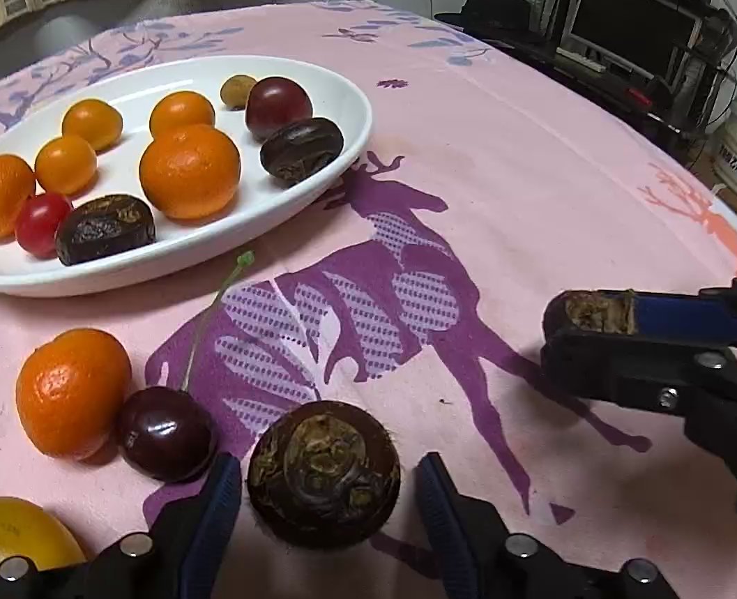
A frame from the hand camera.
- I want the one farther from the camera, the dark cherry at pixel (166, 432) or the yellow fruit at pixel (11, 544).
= dark cherry
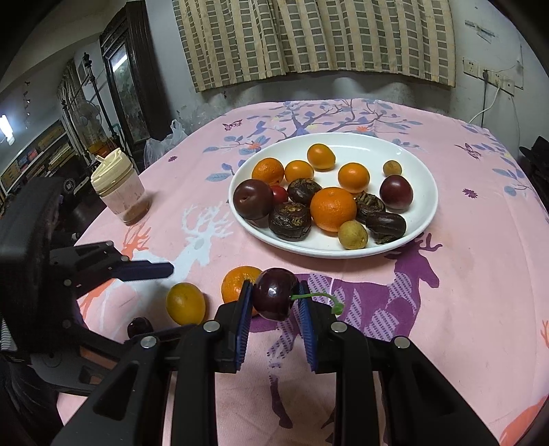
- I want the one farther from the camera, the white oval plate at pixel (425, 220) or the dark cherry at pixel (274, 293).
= white oval plate
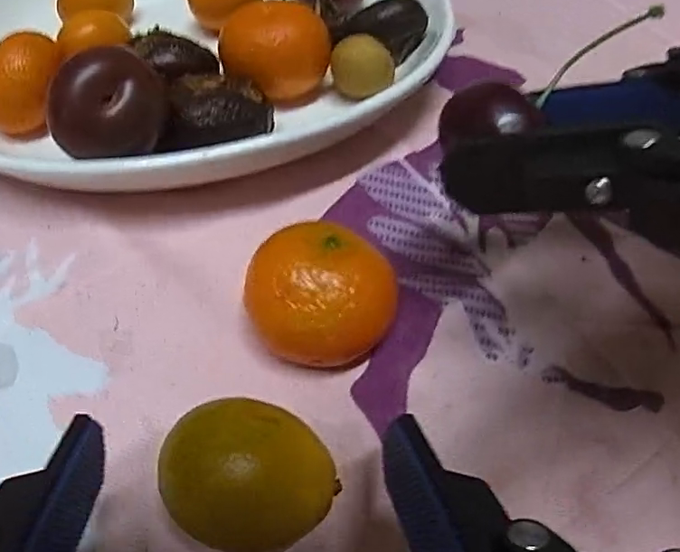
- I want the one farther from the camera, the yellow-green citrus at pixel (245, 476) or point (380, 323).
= point (380, 323)
